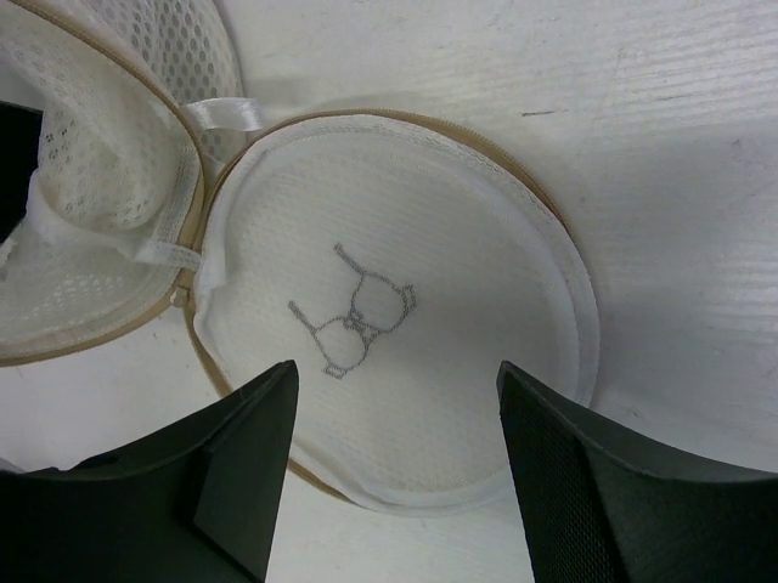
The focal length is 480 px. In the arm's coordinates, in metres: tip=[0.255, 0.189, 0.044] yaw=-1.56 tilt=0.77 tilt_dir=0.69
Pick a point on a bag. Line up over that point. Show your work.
Bag: at (377, 248)
Going straight down, the gripper lands at: (434, 330)
Gap right in the picture ≈ -0.023 m
Gap up in the picture ≈ 0.027 m
Picture right, in the arm's axes = (cos(yaw), sin(yaw)) = (cos(-1.56), sin(-1.56)) = (0.011, -1.000)
Picture up, in the arm's axes = (-sin(yaw), cos(yaw)) = (1.000, 0.011)
Move = gap right * picture right + gap up * picture up = -0.023 * (0.011, -1.000) + 0.027 * (1.000, 0.011) = (0.027, 0.023) m
Goal = tip + move = (0.255, 0.189) + (0.027, 0.023) = (0.282, 0.212) m
Distance to move = sqrt(0.027^2 + 0.023^2) = 0.035 m
Lined up before moving (within 0.02 m)? 0.035 >= 0.02, so no
